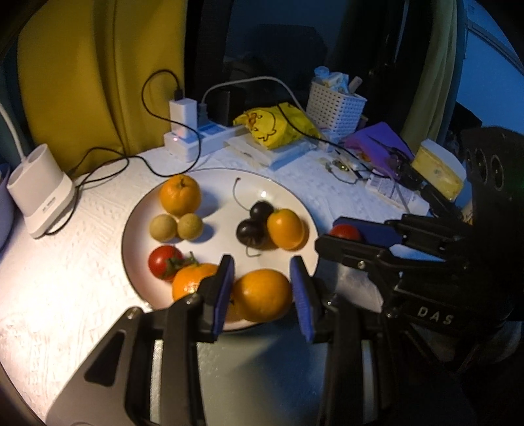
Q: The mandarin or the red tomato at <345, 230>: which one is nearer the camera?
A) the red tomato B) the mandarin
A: B
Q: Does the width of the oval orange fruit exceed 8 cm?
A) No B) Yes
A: A
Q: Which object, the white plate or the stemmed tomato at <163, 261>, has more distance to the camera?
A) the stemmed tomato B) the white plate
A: B
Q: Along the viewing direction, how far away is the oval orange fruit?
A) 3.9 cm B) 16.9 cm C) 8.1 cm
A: B
